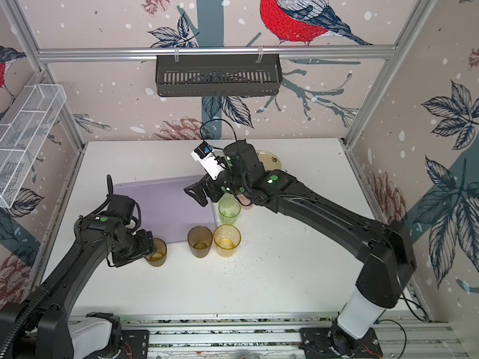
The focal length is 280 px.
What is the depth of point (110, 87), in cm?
106.8
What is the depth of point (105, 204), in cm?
68.3
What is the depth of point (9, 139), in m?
0.775
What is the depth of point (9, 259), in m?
0.831
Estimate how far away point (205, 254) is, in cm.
90.2
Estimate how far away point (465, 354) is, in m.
0.739
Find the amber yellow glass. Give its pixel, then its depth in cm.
(227, 237), 93.0 cm
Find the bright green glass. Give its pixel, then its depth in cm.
(228, 209), 98.9 cm
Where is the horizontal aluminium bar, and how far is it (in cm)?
(153, 53), 93.2 cm
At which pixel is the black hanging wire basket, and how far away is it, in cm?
(217, 77), 105.9 cm
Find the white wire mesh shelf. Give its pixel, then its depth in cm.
(14, 144), 79.7 cm
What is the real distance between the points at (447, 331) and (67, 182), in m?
1.345
